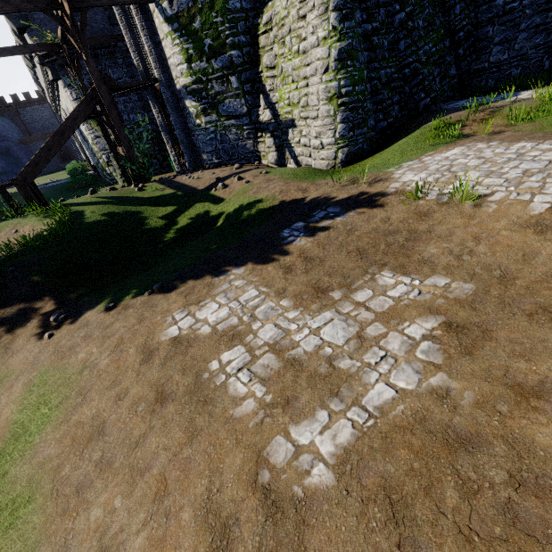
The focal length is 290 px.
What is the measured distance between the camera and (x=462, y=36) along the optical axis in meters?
11.8

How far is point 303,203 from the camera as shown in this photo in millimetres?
7702

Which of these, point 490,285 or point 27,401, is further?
point 27,401

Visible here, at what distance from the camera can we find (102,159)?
22.1 m

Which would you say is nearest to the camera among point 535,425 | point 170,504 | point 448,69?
point 535,425

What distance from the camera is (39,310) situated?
6.59 meters

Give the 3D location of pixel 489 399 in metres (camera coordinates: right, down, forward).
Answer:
(1.95, 1.13, 2.59)

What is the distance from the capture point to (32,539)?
2785 millimetres

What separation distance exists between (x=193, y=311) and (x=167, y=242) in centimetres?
468

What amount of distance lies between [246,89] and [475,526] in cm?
1536

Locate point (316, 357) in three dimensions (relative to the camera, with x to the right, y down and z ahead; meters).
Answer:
(0.51, 1.02, 3.58)

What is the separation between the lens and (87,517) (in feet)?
9.06

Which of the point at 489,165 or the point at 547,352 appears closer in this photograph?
the point at 547,352

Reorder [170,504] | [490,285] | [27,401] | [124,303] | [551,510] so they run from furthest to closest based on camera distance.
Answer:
1. [124,303]
2. [27,401]
3. [490,285]
4. [170,504]
5. [551,510]

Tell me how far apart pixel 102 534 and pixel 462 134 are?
11789mm

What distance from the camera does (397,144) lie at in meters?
9.87

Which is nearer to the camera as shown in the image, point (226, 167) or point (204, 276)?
point (204, 276)

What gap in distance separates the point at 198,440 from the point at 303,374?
53.0 inches

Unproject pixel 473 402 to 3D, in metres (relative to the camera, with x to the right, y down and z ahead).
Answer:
(1.82, 1.17, 2.60)

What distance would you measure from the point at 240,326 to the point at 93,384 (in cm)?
233

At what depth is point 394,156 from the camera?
8939mm

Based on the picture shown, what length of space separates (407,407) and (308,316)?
184 cm

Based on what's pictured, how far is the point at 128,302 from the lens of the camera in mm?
5895
